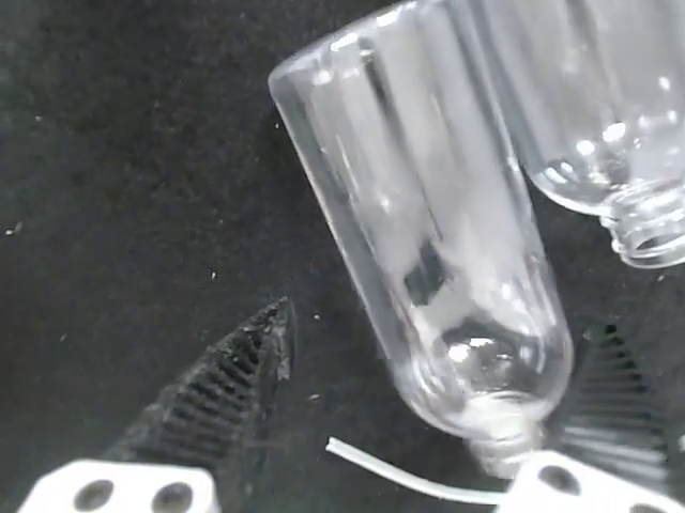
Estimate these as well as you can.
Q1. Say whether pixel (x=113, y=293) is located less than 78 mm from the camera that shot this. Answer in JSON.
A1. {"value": false}

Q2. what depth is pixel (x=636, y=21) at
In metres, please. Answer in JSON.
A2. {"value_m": 0.119}

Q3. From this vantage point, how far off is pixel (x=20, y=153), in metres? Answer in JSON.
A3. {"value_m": 0.125}

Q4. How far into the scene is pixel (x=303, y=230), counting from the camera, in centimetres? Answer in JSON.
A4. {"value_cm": 13.3}

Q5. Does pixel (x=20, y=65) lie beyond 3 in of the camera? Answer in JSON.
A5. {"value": true}

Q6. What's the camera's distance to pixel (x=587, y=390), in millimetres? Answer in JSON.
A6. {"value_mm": 90}

